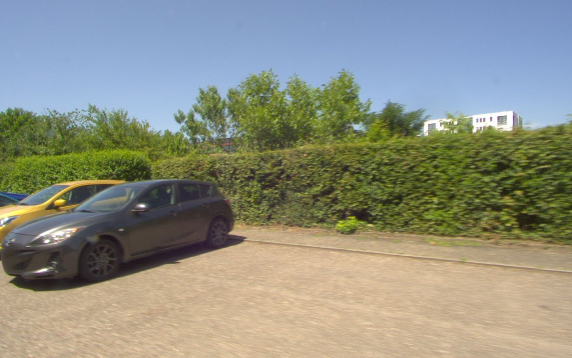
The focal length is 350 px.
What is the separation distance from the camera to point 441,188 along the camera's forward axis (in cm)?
756

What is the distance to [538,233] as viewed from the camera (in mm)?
6884

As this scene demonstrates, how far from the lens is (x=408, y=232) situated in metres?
7.96

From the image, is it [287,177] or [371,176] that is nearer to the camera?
[371,176]

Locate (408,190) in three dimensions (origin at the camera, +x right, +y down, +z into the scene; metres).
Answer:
(2.67, 0.25, 7.90)

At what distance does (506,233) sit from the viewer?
702 centimetres

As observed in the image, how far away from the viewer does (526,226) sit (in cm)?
731

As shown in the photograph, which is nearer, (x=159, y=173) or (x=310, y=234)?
(x=310, y=234)

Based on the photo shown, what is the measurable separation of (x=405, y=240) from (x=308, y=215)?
257 centimetres

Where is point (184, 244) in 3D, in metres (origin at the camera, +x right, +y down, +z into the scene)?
(-1.94, 1.19, 6.66)

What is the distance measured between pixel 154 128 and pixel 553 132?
1955cm

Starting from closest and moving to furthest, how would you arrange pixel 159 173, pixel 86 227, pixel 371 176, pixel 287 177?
pixel 86 227, pixel 371 176, pixel 287 177, pixel 159 173

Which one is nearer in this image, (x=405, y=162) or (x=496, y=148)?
(x=496, y=148)

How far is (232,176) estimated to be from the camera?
1072 centimetres

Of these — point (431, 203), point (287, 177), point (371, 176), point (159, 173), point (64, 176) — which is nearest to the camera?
point (431, 203)

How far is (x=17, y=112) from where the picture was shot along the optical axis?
40.4 metres

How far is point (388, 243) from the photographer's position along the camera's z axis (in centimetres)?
749

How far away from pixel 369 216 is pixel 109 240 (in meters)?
5.83

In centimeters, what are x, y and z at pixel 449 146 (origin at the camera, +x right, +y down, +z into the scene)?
(337, -64, 748)

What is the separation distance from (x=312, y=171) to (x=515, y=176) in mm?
4254

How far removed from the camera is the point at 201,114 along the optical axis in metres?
12.7

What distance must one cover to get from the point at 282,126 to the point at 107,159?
7114 millimetres

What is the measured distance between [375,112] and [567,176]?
200 inches
